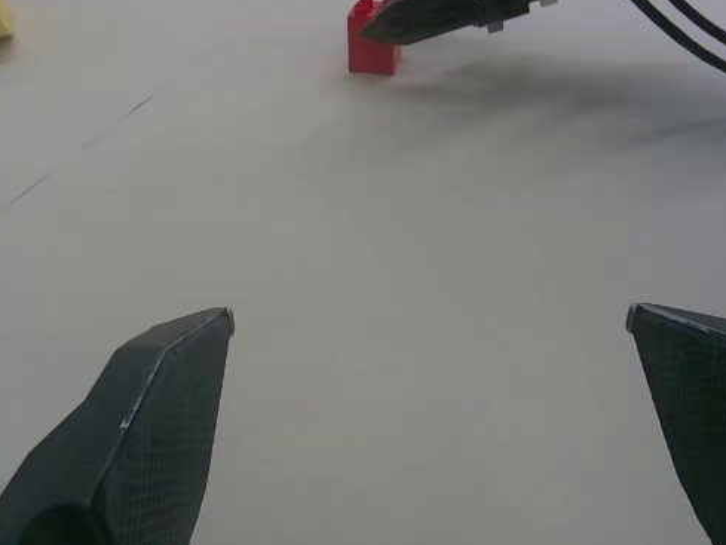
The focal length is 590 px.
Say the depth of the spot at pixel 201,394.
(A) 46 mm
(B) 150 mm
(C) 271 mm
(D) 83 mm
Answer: (D)
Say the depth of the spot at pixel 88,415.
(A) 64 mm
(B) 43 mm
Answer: (A)
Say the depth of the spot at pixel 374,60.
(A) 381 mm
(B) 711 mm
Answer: (A)
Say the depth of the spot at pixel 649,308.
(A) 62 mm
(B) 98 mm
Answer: (B)
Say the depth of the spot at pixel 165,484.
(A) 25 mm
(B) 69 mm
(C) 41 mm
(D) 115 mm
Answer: (B)
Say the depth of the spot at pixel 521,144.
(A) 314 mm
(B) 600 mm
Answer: (A)
